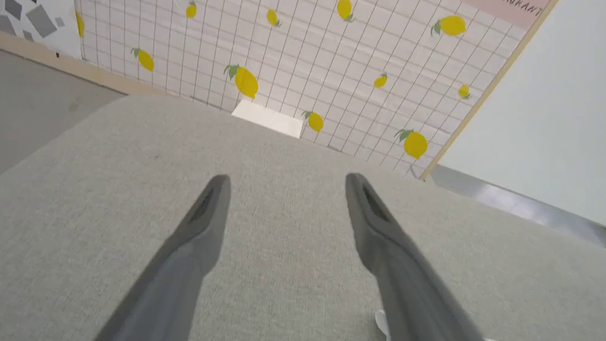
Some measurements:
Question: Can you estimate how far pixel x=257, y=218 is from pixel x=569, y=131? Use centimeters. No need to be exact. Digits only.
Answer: 132

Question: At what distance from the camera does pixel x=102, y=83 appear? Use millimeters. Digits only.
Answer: 1007

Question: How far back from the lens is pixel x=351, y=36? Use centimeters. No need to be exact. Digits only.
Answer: 84

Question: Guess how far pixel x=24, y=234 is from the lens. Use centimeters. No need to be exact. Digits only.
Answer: 23

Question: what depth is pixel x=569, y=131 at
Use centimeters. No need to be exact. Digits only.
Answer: 113

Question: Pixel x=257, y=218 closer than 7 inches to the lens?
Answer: nope

